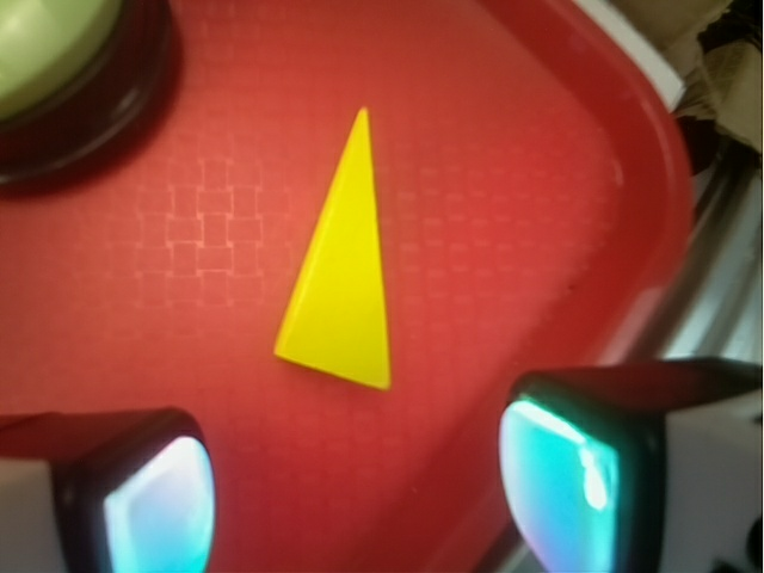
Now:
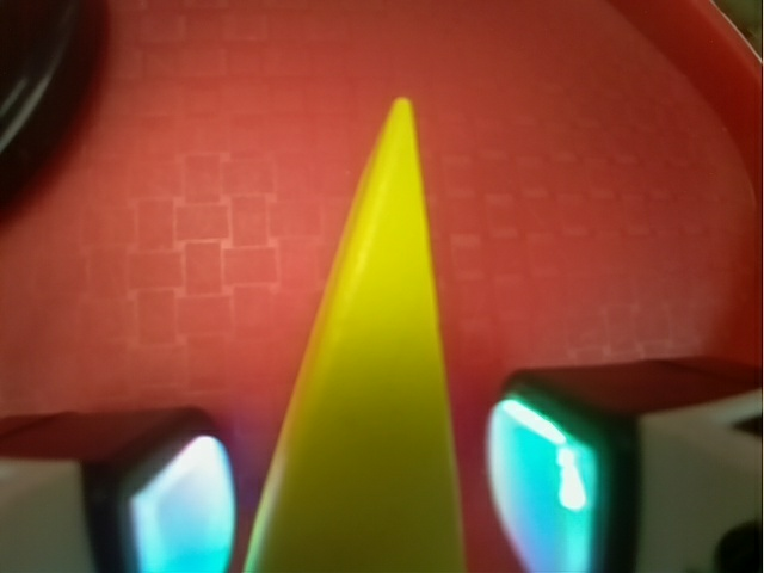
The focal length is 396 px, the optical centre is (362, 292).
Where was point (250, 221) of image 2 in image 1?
[273, 177]
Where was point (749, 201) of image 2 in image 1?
[611, 178]
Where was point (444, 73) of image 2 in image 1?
[398, 89]
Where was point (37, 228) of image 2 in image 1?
[141, 175]
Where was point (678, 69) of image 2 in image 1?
[566, 86]
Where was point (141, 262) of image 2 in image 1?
[207, 198]
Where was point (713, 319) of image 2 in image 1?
[572, 255]
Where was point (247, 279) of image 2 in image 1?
[271, 212]
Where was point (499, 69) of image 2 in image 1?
[434, 88]
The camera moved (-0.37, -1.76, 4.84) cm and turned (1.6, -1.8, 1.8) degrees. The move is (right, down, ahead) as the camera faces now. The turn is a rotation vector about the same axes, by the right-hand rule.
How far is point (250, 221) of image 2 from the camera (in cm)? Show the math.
Same point in image 1: (273, 177)
Lens distortion: small
Without the rotation = (273, 177) rotated by (-1.6, 1.8, -1.8) degrees = (283, 192)
Parallax in x = 283 - 250 = 33 px
Pixels from centre = 283 - 362 = -79 px
Depth = (focal length * move right - pixels from centre * move ahead) / parallax = (396 * (-0.37) - (-79) * 4.84) / 33 = (-146.52 - (-382.36)) / 33 = 235.84 / 33 = 7.1 cm
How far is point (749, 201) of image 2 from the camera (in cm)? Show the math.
Same point in image 1: (611, 178)
Lens distortion: too large to triangulate
Depth ~ 8.9 cm
